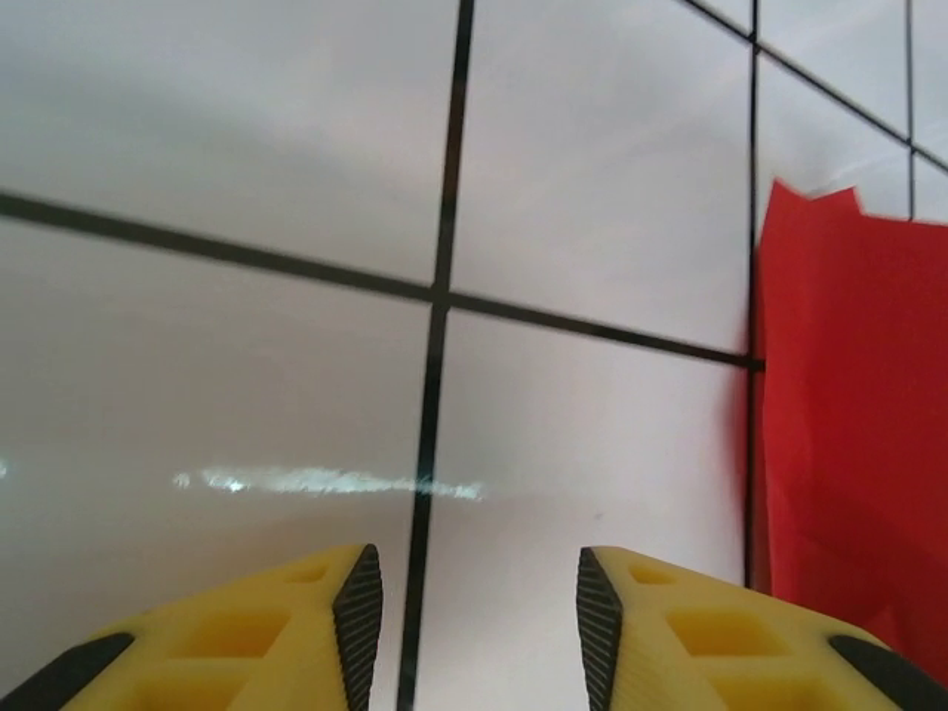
Operator: how much left or right till im lined up with the red paper near (834, 348)
Robot: 10.6 cm to the right or so.
Operator: Tell me the distance from the viewpoint to the red paper near (834, 348).
Robot: Roughly 17.3 cm from the viewpoint.
